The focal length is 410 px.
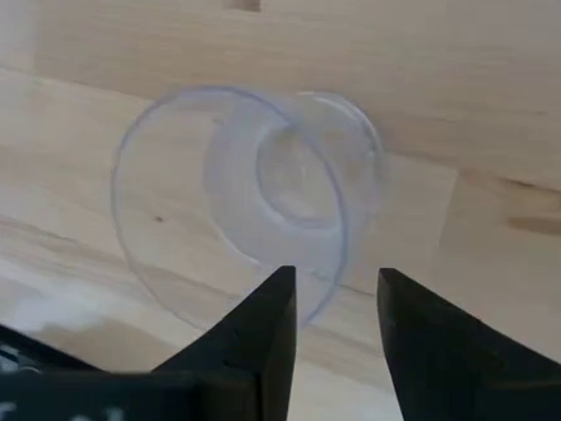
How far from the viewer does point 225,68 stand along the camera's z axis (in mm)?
188

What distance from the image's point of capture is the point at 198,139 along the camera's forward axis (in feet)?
0.668

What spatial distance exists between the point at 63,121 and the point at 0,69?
4.9 cm

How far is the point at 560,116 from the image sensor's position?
14.3 centimetres

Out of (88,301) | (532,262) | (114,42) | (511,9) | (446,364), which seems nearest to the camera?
(446,364)

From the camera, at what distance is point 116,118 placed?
0.719ft

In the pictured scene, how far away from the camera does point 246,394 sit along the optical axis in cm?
5.0

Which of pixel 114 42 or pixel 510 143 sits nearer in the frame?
pixel 510 143

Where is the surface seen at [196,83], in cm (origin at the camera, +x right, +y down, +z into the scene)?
(-3.9, -5.9, 19.5)

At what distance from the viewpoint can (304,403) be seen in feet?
0.746

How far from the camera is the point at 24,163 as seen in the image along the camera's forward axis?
0.255 m

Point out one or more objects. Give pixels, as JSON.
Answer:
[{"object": "clear cup", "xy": [265, 199]}]

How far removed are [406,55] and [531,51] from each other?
0.043 meters

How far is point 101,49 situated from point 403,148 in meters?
0.156

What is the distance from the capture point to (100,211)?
0.795ft

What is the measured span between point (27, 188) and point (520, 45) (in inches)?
10.67

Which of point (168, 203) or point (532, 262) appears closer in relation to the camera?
point (532, 262)

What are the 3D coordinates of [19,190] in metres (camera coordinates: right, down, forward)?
(-0.161, -0.012, 0.263)
